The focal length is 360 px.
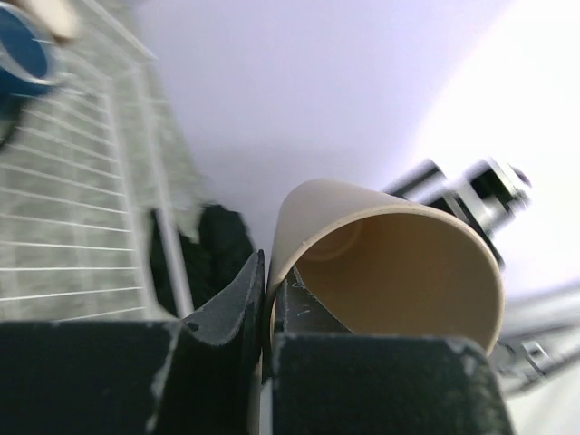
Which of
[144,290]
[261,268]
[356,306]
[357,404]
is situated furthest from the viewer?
[144,290]

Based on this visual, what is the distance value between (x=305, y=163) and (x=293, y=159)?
3.1cm

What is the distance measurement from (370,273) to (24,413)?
0.180 meters

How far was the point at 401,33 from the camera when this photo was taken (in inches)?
28.94

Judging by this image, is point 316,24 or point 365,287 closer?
point 365,287

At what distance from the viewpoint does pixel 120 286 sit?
1.646ft

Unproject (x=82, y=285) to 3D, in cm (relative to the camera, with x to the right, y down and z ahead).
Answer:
(-25.9, 8.2, 44.2)

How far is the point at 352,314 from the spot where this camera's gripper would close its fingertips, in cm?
5.5

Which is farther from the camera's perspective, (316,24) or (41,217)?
(316,24)

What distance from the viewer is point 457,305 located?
0.461 ft

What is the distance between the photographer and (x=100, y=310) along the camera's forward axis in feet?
1.492

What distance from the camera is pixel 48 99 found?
1.579 ft

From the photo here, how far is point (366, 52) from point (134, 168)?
530 millimetres

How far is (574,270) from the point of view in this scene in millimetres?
834

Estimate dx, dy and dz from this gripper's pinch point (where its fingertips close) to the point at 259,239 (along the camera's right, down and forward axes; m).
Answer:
(-0.068, 0.033, 0.761)

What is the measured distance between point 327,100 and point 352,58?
100 millimetres

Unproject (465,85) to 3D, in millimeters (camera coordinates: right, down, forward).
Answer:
(376, -285, 747)

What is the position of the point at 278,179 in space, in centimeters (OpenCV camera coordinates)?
(-2.4, -9.7, 86.0)

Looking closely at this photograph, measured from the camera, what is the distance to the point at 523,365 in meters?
0.850

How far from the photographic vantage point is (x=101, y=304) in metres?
0.460

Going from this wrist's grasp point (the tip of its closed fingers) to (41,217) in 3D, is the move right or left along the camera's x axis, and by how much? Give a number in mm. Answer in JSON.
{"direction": "left", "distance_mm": 288}

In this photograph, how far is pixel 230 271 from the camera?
719 mm

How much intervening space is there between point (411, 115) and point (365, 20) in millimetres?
222

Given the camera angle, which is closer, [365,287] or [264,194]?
[365,287]

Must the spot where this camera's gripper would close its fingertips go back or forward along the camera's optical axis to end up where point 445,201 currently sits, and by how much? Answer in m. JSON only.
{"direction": "forward", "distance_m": 0.271}

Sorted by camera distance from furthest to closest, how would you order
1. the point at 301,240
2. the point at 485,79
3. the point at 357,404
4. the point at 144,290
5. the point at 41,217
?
the point at 485,79 > the point at 144,290 > the point at 41,217 > the point at 301,240 > the point at 357,404

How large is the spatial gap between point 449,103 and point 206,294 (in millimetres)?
642
